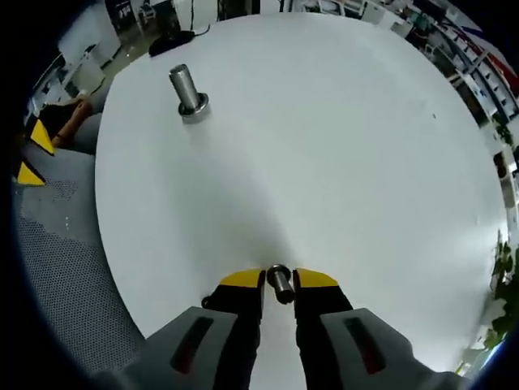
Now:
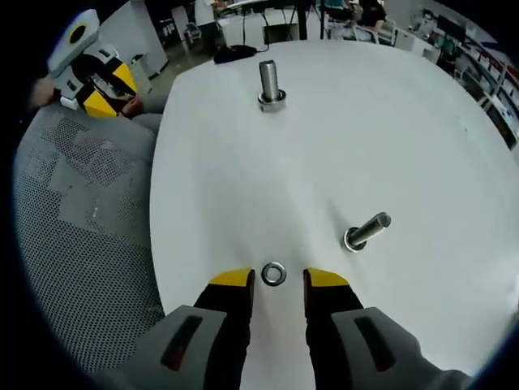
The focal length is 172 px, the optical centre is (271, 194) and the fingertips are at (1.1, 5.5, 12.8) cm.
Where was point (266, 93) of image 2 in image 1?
[185, 103]
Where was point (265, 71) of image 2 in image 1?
[178, 80]
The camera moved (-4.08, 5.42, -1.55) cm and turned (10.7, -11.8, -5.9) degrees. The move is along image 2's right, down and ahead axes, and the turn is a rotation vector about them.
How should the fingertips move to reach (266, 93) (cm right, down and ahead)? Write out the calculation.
Match in image 1: (185, 103)
Lens distortion: noticeable, but triangulation still works here
With the camera's turn undone = (185, 103) rotated by (-10.7, 11.8, 5.9) degrees = (237, 140)
Disparity in y = 140 - 93 = 47 px
Pixels from centre = 140 - 194 = -54 px
Depth = (focal length * move down - pixels from centre * move ahead) / disparity = (172 * 5.42 - (-54) * (-1.55)) / 47 = (932.24 - 83.7) / 47 = 848.54 / 47 = 18.1 cm
Right of the camera: about -0.6 cm
Down from the camera: about -12.1 cm
Offset = (right, down, depth) - fingertips = (-0.6, -12.1, 18.1) - (1.1, 5.5, 12.8) = (-1.7, -17.6, 5.3) cm
If I closed now, would that point be between the fingertips? no
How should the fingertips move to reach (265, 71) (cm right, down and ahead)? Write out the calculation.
Match in image 1: (178, 80)
Lens distortion: noticeable, but triangulation still works here
With the camera's turn undone = (178, 80) rotated by (-10.7, 11.8, 5.9) degrees = (234, 122)
Disparity in y = 122 - 71 = 51 px
Pixels from centre = 122 - 194 = -72 px
Depth = (focal length * move down - pixels from centre * move ahead) / disparity = (172 * 5.42 - (-72) * (-1.55)) / 51 = (932.24 - 111.6) / 51 = 820.64 / 51 = 16.1 cm
Right of the camera: about -0.7 cm
Down from the camera: about -14.0 cm
Offset = (right, down, depth) - fingertips = (-0.7, -14.0, 16.1) - (1.1, 5.5, 12.8) = (-1.8, -19.5, 3.3) cm
If I closed now, would that point be between the fingertips? no
